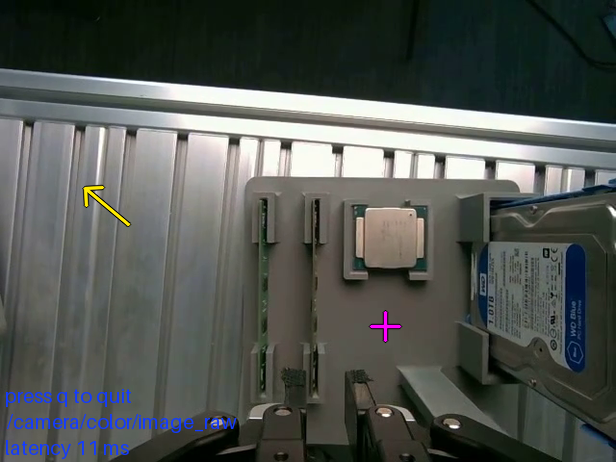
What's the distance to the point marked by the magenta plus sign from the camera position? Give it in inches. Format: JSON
{"value_in": 11.2}
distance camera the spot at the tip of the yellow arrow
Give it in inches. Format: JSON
{"value_in": 11.2}
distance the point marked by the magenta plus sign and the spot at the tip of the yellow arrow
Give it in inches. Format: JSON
{"value_in": 9.8}
